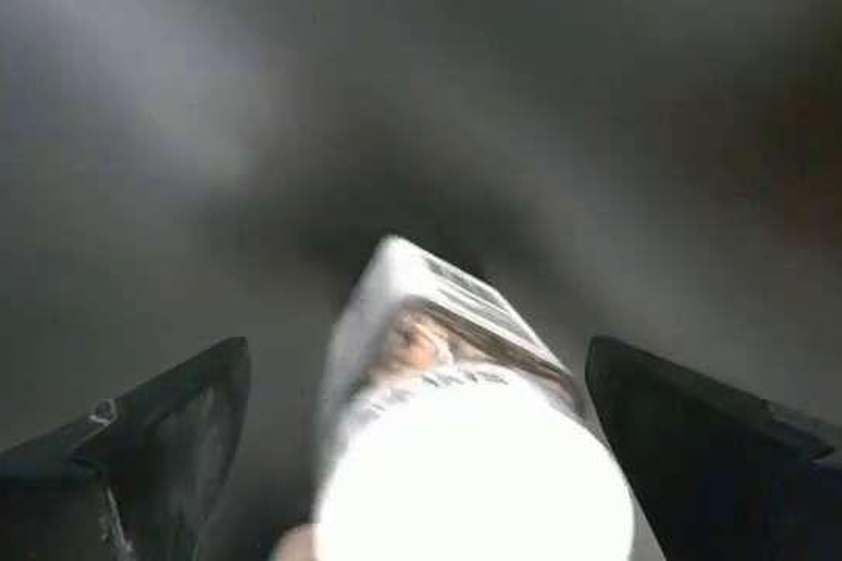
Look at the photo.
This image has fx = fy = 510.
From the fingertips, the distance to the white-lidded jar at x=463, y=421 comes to 4 centimeters.
